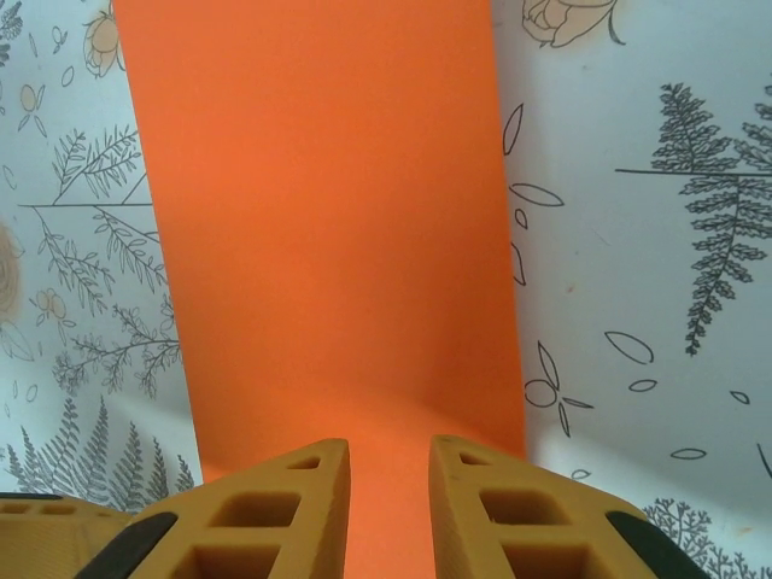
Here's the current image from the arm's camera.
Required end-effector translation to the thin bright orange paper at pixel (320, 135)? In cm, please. left 1.6 cm, up 5.5 cm, forward 4.5 cm
